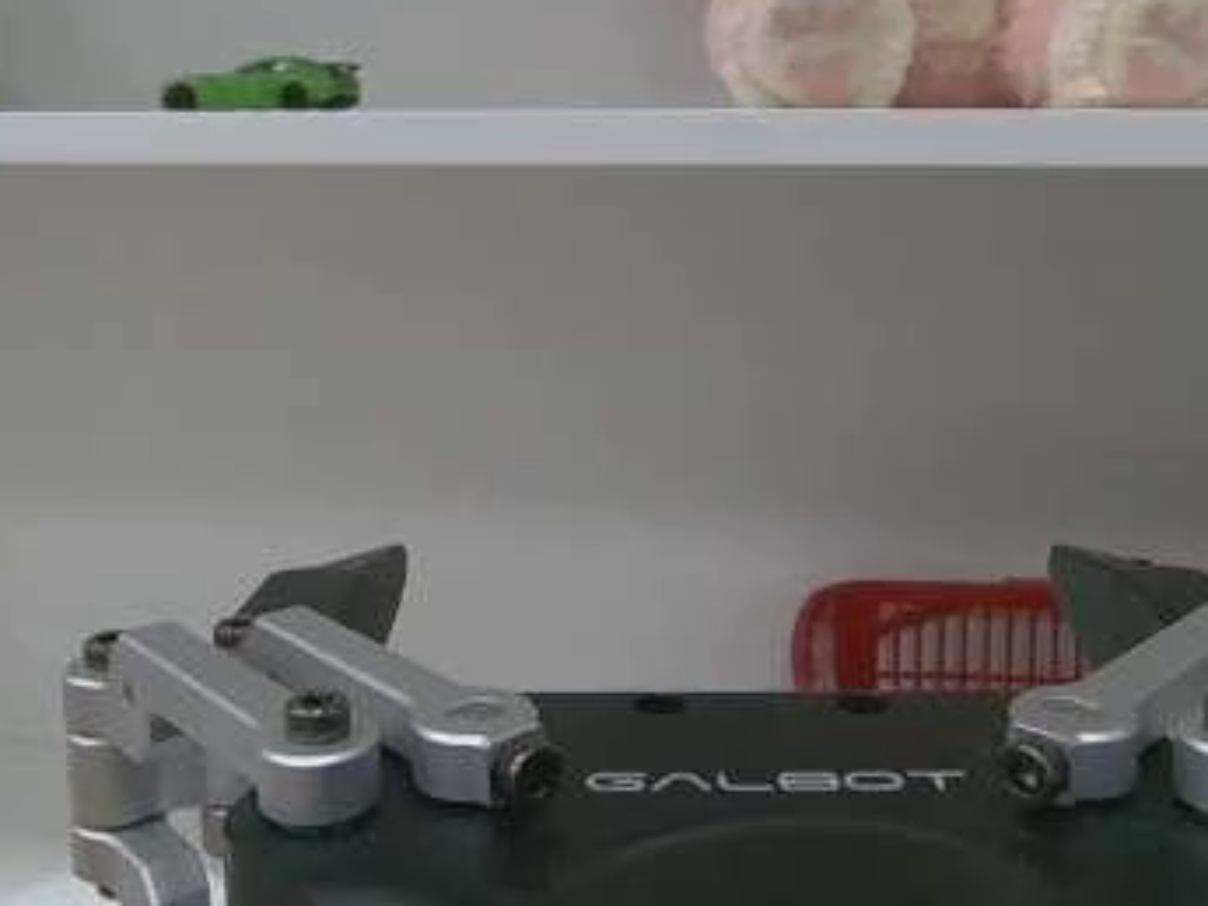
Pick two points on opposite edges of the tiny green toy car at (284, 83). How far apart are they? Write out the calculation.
Actual span ≈ 8.0 cm
Opposite edges: (166, 83), (358, 83)
Apparent span = 358 − 166 = 192 px
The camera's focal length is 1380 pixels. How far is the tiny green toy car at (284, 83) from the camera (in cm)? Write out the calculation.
Distance = focal length × actual span ÷ apparent span = 1380 × 8.0 ÷ 192 = 57.5 cm
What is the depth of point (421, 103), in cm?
70.6
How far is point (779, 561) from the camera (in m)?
0.705
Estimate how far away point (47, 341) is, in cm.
74.4
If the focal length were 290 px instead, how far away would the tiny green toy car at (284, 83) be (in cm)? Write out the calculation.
Distance = focal length × actual span ÷ apparent span = 290 × 8.0 ÷ 192 = 12.1 cm
